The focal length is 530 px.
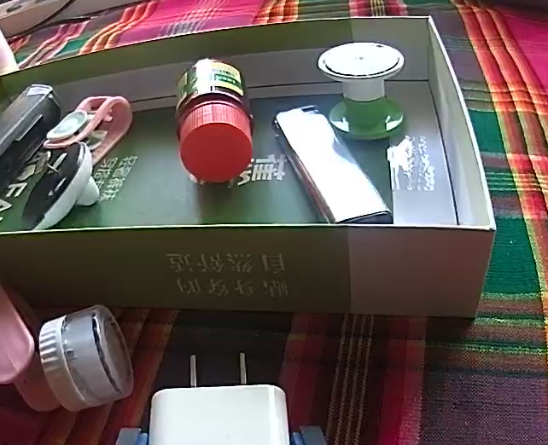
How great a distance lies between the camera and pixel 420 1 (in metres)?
0.354

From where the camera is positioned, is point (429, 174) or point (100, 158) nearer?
point (429, 174)

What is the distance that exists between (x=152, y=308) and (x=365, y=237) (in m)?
0.075

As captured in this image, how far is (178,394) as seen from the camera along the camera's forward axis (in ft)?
0.373

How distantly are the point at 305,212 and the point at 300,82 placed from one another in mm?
94

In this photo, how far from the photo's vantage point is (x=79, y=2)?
465 mm

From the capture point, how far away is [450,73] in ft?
0.602

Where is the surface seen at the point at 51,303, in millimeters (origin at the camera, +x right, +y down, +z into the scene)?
(-77, 27, 169)

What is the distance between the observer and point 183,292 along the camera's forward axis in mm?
155

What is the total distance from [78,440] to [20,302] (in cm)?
5.1

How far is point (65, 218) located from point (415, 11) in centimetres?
26.1

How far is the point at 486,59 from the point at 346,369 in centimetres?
21.3

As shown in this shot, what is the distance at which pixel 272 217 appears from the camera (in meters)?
0.189

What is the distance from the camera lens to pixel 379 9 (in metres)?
0.338

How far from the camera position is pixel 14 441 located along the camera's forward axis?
13.3 centimetres

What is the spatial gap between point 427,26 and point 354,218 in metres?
0.120

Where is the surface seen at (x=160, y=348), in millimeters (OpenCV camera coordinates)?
(-34, 38, 153)

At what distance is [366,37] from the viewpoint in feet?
0.778

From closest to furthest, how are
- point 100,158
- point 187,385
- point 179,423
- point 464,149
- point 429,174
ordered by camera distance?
point 179,423
point 187,385
point 464,149
point 429,174
point 100,158

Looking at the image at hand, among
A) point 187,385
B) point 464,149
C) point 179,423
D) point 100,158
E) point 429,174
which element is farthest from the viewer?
point 100,158

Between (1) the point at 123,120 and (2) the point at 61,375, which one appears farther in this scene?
(1) the point at 123,120

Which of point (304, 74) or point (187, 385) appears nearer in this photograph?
point (187, 385)

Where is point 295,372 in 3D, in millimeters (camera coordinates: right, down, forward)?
(6, 41, 140)
